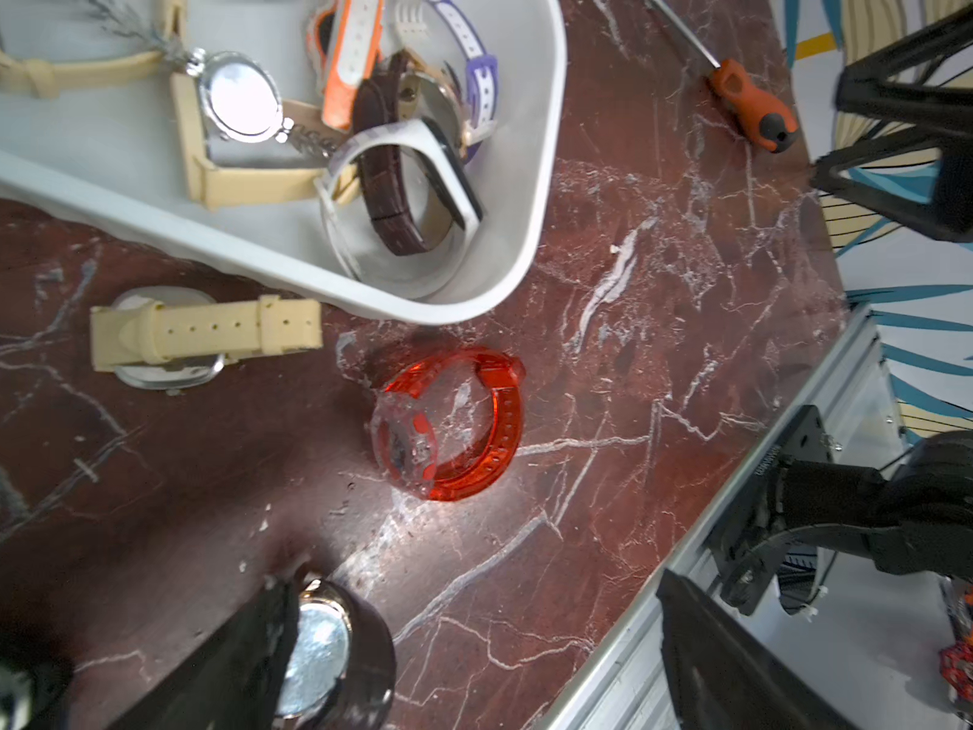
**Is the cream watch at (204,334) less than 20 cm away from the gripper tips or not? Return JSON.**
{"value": true}

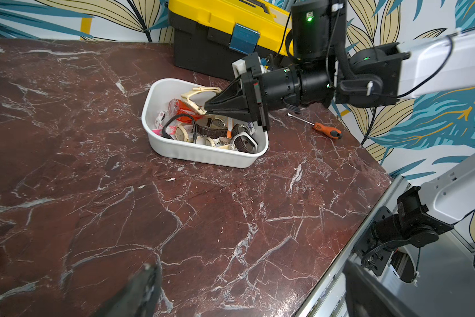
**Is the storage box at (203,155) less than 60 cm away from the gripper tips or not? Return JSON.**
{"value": true}

